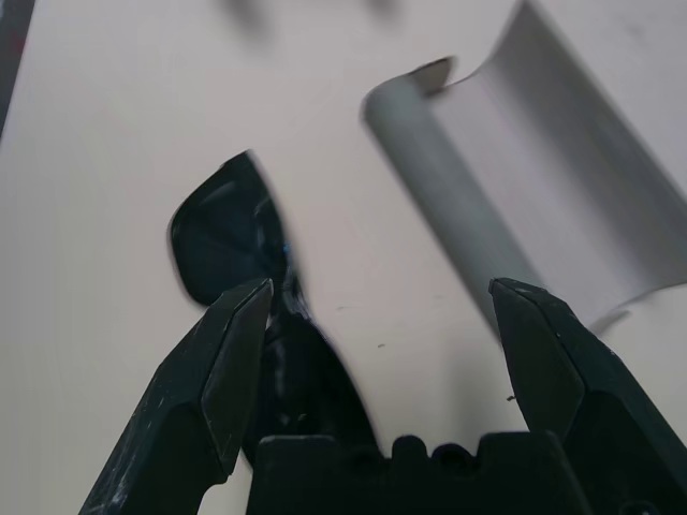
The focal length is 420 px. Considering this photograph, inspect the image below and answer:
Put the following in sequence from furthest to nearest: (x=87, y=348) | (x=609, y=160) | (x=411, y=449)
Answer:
(x=609, y=160), (x=87, y=348), (x=411, y=449)

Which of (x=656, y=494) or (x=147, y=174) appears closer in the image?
(x=656, y=494)

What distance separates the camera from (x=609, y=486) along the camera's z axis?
7.2 centimetres

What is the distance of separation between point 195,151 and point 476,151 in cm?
14.1

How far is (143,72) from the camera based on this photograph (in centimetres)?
20.4

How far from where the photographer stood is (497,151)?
224mm

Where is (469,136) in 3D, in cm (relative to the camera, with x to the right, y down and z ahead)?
(6.9, -6.3, 22.4)

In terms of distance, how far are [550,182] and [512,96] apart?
52 millimetres

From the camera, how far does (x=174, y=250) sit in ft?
0.593

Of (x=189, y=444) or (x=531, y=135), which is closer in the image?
(x=189, y=444)

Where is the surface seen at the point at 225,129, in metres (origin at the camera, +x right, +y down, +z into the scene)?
(-0.054, -0.061, 0.203)

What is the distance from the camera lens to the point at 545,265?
0.210 m

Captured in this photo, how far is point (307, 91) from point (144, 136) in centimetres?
8.3

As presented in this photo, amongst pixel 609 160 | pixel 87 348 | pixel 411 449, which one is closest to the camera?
pixel 411 449

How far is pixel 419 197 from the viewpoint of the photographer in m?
0.206

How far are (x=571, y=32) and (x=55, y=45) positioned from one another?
0.955ft

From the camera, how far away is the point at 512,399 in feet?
0.615

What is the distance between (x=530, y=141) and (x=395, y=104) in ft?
0.267

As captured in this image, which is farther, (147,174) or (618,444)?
(147,174)

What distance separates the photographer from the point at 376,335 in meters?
0.186

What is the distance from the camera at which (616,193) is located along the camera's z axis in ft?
0.658

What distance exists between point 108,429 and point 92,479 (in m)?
0.017

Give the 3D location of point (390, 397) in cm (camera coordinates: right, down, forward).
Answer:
(2.1, 6.0, 17.8)
